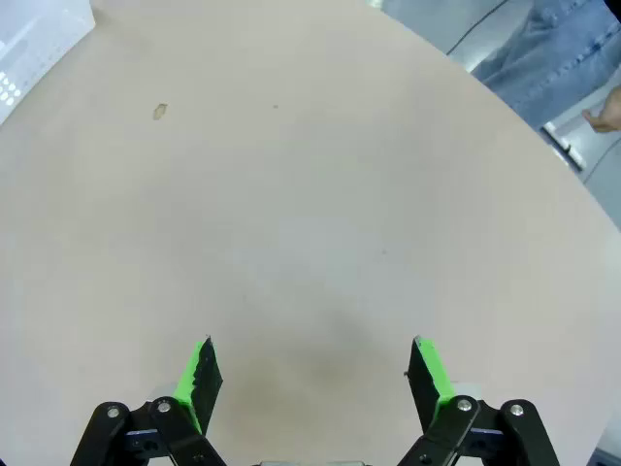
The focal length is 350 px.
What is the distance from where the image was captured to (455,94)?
0.303m

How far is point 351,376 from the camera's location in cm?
24.6

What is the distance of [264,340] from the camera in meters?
0.242

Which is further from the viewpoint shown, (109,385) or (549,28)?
(549,28)

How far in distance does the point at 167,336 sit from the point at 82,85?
0.788ft

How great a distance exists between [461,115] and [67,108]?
0.369 metres

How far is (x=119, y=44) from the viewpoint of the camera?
0.867 feet

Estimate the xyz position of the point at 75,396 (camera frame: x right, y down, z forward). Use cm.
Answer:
(-18.5, 11.6, 21.1)

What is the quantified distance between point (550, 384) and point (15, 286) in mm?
493

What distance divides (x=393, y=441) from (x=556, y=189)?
0.293 metres

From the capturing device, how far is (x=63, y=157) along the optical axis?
0.240 metres

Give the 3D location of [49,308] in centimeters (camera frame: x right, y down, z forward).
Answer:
(-20.8, 4.9, 22.0)

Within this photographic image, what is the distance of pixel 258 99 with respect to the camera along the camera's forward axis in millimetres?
272

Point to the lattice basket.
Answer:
(33, 44)

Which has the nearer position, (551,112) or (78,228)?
(78,228)

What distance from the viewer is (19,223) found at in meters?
0.225

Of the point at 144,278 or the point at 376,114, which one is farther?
the point at 376,114

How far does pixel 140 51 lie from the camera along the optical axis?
0.872 ft
